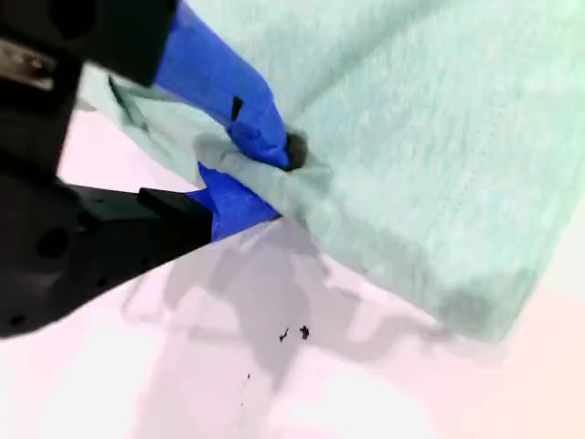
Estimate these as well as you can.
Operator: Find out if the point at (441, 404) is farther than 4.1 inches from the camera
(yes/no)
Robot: No.
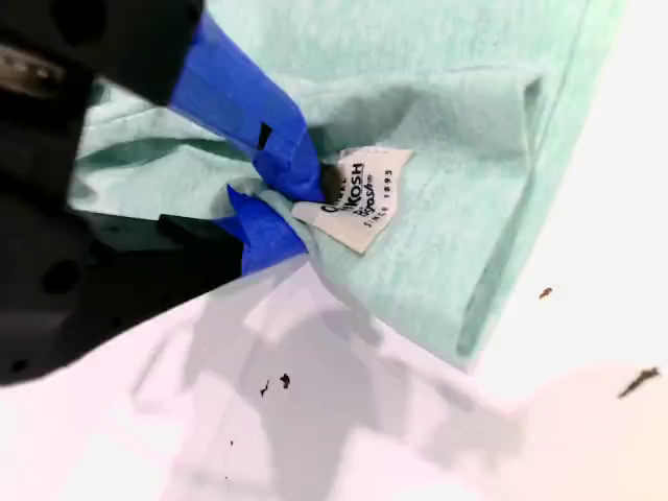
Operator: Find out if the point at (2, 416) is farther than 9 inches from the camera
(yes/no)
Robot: No.
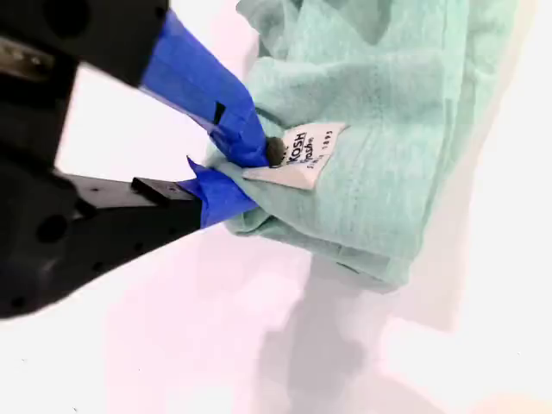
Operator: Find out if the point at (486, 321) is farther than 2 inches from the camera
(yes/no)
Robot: Yes.
